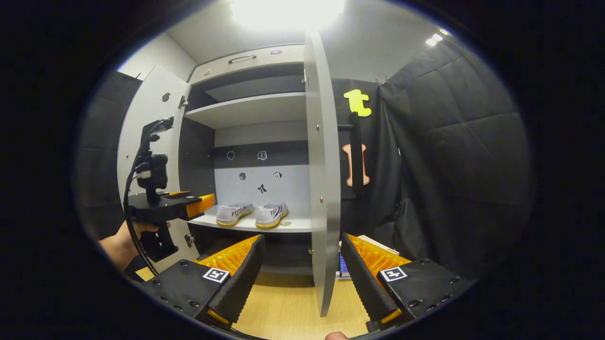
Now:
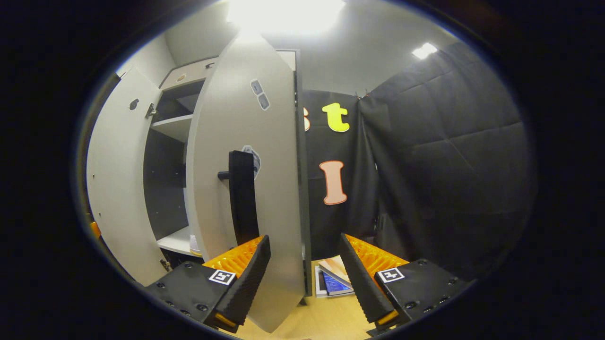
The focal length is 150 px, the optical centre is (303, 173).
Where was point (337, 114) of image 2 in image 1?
[358, 100]
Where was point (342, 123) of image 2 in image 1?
[364, 108]
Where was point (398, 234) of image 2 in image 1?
[418, 220]
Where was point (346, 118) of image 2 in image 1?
[367, 103]
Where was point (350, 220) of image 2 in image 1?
[372, 204]
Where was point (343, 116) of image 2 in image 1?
[364, 101]
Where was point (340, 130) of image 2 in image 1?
[362, 114]
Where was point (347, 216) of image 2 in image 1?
[370, 200]
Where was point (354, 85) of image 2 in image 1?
[374, 72]
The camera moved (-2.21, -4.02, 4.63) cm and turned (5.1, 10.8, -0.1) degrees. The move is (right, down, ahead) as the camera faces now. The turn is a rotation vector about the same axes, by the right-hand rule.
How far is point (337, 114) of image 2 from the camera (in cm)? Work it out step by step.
In image 1: (358, 100)
Lens distortion: too large to triangulate
Estimated depth ≈ 108.4 cm
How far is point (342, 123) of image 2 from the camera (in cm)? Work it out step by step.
In image 1: (364, 108)
Lens distortion: too large to triangulate
Estimated depth ≈ 108.0 cm
